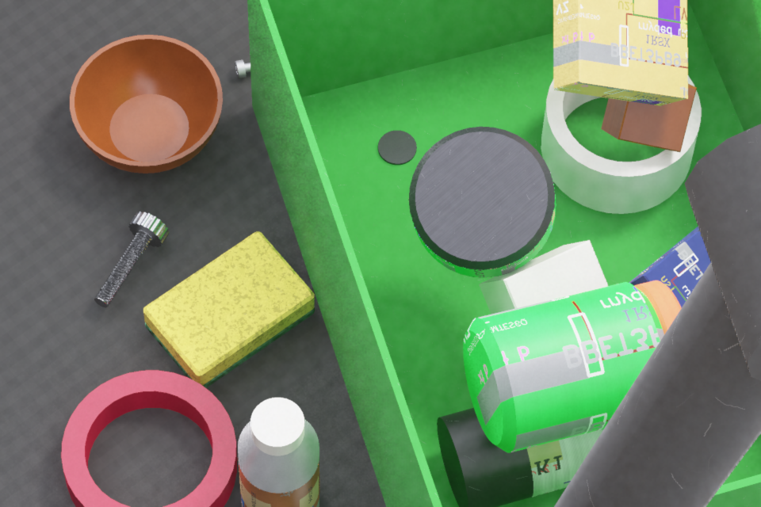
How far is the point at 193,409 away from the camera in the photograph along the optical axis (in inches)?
65.61

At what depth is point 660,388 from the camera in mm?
1089

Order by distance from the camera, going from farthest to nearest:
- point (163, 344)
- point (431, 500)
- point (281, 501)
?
point (163, 344), point (281, 501), point (431, 500)

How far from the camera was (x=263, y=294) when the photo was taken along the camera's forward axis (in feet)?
5.564

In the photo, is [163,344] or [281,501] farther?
[163,344]

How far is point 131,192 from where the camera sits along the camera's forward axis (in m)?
1.755

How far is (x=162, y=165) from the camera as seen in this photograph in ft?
5.653

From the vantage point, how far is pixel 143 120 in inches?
69.88

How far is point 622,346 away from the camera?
1.546 meters

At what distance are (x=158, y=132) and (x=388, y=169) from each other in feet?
0.489

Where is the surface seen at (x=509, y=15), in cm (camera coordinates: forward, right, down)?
(177.6, 8.2, -15.2)

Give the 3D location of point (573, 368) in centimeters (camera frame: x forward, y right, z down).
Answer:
(153.9, 10.7, 6.4)

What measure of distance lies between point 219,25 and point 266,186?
4.88 inches

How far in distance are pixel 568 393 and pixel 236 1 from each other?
1.385 feet

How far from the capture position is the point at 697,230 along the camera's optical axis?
5.391 feet

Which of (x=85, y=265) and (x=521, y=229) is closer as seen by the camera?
(x=521, y=229)

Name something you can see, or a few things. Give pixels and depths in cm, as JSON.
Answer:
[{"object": "coin", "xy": [397, 147], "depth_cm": 176.8}, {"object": "bolt", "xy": [143, 238], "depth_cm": 172.3}]

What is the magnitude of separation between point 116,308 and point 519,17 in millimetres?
319
